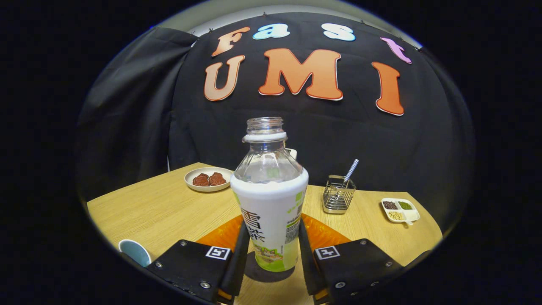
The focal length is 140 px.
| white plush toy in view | No |
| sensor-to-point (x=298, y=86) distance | 0.455 m |
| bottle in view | Yes |
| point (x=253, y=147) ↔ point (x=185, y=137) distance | 0.877 m |
